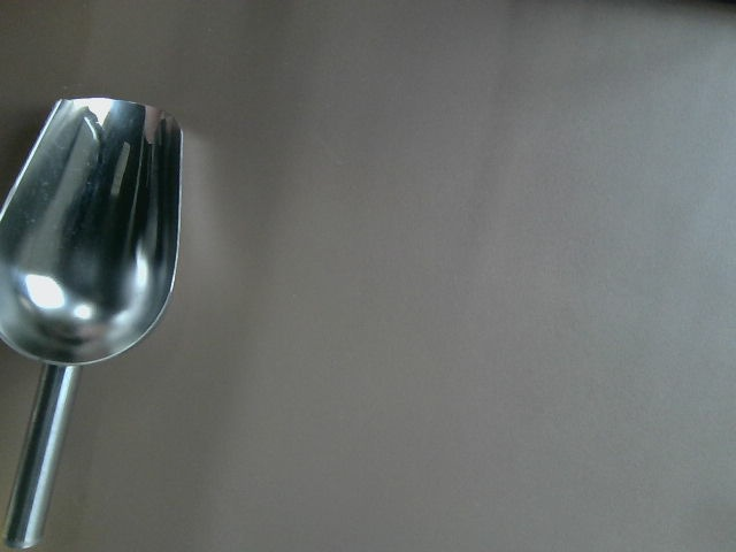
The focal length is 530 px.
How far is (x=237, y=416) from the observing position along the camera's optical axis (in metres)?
0.32

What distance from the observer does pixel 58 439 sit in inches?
10.72

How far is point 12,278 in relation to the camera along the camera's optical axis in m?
0.27

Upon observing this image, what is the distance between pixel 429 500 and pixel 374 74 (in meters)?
0.26

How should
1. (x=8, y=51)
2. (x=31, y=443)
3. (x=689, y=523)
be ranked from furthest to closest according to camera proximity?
1. (x=689, y=523)
2. (x=8, y=51)
3. (x=31, y=443)

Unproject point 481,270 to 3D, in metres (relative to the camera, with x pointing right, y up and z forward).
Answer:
(0.068, 0.002, 0.322)

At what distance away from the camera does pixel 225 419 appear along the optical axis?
32.2 cm

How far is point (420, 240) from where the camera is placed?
0.32 meters

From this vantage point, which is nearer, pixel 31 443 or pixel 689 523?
pixel 31 443

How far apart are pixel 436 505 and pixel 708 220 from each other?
0.798 ft

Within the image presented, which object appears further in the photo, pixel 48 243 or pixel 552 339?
pixel 552 339

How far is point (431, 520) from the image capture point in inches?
13.07

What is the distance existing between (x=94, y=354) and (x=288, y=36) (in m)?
0.20

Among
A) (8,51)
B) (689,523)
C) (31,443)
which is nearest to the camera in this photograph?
(31,443)

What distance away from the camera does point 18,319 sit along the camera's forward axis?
0.887 ft

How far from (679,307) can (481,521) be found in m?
0.18

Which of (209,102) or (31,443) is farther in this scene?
(209,102)

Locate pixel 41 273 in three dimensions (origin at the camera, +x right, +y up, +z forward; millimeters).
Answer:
(-173, 1, 280)

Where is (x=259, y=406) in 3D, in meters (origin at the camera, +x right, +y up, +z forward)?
(-0.067, -0.080, 0.322)

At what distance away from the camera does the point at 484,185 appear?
1.044ft

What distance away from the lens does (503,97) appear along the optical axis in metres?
0.32

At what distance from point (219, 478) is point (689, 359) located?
0.30m

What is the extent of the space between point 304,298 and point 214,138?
107 mm
